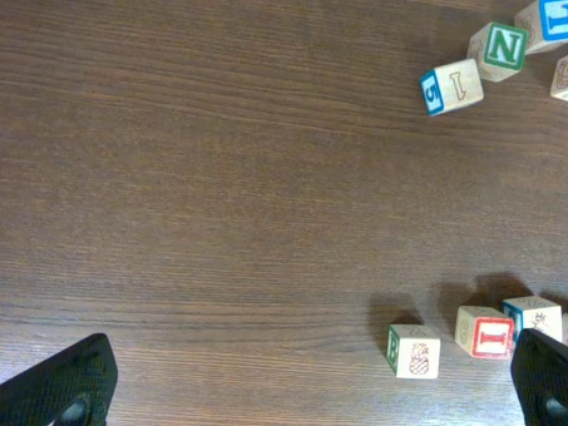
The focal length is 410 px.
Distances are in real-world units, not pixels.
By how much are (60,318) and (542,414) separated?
0.32 meters

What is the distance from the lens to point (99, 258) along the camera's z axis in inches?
12.23

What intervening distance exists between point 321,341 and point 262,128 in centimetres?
17.0

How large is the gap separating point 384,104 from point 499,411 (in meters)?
0.27

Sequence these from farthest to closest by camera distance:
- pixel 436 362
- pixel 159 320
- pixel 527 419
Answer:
pixel 159 320 > pixel 436 362 > pixel 527 419

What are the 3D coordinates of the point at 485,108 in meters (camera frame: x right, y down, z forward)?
(0.159, -0.083, 0.308)

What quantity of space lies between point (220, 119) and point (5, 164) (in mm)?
156

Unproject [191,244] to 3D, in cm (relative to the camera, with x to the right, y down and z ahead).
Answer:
(-6.9, 2.4, 31.1)

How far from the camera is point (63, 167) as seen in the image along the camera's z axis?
30.7cm

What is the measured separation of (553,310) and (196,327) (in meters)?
0.27

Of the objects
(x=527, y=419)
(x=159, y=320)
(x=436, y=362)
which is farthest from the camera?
(x=159, y=320)

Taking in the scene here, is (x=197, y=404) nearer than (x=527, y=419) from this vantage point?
No

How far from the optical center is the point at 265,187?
309mm

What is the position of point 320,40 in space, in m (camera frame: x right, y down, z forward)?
(0.028, -0.130, 0.304)

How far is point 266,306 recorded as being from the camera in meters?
0.31

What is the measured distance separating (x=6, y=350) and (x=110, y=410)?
87 millimetres

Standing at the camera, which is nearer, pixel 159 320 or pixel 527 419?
pixel 527 419

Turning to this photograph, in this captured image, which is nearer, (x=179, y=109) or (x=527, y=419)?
(x=527, y=419)

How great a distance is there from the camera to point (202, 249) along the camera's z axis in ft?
1.02

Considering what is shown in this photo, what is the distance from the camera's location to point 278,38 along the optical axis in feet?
1.00

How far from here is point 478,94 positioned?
0.907 feet

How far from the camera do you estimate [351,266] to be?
0.31 m

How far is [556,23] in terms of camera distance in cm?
27.3
